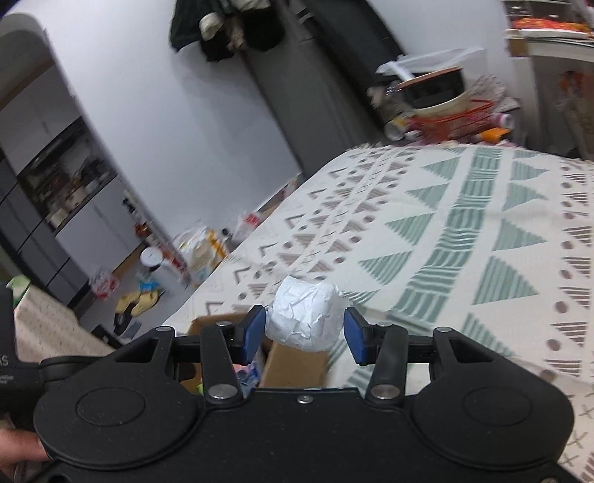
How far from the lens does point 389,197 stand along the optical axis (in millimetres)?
473

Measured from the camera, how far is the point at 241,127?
145.2cm

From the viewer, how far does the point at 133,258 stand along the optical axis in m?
2.192

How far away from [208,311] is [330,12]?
2.711 ft

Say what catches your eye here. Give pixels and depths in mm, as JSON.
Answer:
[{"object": "white crumpled ball", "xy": [304, 316], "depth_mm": 130}, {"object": "box", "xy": [293, 360], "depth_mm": 234}, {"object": "bedspread", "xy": [463, 230], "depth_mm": 338}]

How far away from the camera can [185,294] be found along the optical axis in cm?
141.5

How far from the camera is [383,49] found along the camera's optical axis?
72.1 centimetres

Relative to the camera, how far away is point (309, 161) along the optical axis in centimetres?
168.0

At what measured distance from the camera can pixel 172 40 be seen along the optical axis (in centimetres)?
95.3

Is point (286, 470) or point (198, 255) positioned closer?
point (286, 470)

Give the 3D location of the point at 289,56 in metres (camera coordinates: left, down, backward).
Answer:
(0.074, -0.936, -1.149)

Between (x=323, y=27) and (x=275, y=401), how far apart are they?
822 millimetres

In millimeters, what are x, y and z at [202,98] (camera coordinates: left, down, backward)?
(546, -778, -1261)

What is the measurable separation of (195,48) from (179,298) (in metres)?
1.386

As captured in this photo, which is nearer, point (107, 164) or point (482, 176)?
point (482, 176)

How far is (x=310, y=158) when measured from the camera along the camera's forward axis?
64.98 inches

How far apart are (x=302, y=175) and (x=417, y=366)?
5.394 ft

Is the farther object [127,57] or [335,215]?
[127,57]
